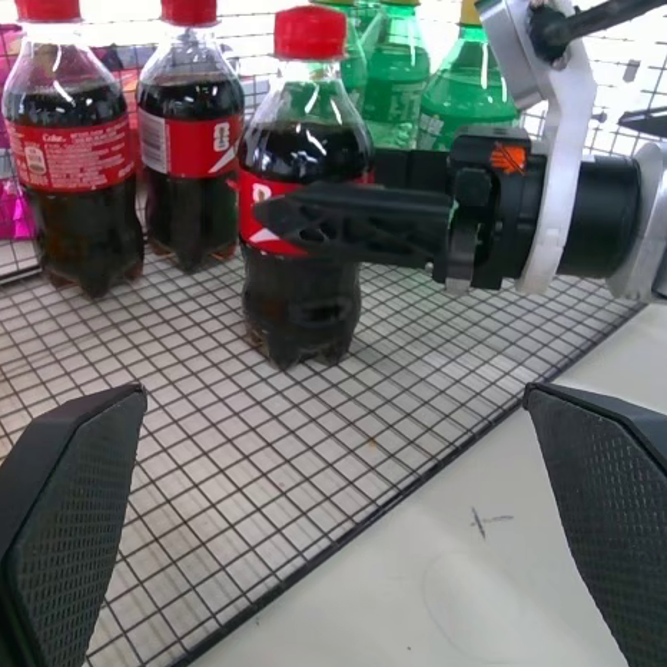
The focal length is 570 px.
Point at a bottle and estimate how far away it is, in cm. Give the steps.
Position in the image: (63, 103)
Edge pixels: (14, 158), (130, 132)
Size in the image = √((130 - 14)² + (158 - 132)²) = 119 px
Actual size ≈ 5.9 cm
Depth = focal length × actual size / size in the image = 570 × 5.9 / 119 = 28.3 cm
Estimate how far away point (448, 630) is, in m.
0.186
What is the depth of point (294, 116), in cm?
23.2
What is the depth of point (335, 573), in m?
0.201
